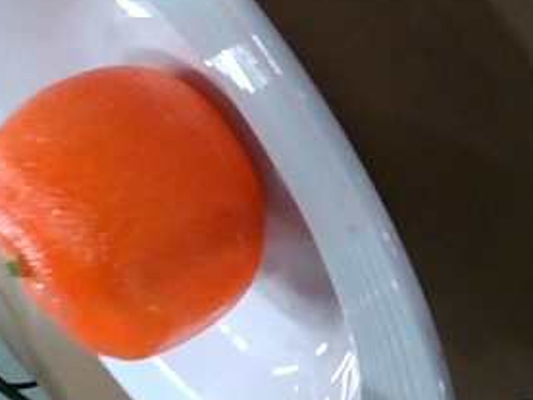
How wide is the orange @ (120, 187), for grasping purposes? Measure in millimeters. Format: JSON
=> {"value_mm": 60}
